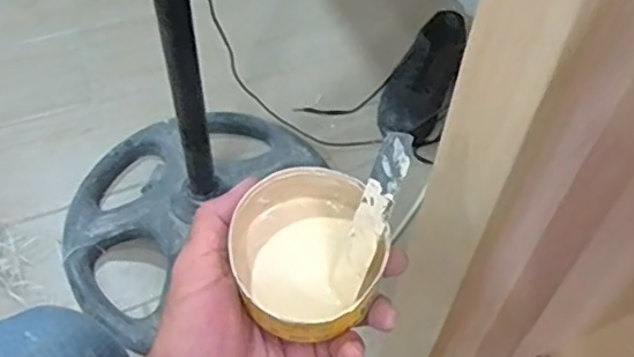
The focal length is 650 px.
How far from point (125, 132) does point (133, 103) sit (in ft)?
0.21

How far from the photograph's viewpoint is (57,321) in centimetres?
44.3

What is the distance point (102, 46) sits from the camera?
128.1 centimetres

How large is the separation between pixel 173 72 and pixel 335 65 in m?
0.57

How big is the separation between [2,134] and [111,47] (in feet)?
0.86

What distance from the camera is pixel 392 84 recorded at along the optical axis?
1174 millimetres

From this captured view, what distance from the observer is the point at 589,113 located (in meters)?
0.41

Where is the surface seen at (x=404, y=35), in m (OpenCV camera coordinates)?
(0.176, -0.289, 1.276)

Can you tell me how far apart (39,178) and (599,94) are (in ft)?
3.10

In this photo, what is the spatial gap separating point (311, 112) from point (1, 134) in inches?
21.19

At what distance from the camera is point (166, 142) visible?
1092mm

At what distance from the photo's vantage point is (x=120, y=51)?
4.149 ft

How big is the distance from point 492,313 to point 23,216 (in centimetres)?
75.2

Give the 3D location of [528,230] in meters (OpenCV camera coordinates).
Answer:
(0.171, 0.040, 0.531)

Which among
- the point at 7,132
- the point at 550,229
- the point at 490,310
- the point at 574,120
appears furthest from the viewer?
the point at 7,132

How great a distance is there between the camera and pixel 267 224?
383mm

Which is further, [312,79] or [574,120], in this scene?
[312,79]

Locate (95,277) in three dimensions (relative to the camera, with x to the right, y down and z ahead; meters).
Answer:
(-0.324, 0.141, 0.982)

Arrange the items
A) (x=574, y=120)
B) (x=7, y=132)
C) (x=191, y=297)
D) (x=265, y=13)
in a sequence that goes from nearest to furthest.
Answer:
(x=191, y=297) < (x=574, y=120) < (x=7, y=132) < (x=265, y=13)

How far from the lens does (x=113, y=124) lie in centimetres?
116.0

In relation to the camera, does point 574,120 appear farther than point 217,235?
Yes

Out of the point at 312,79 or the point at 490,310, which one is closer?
the point at 490,310

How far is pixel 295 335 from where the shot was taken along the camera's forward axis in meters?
0.35
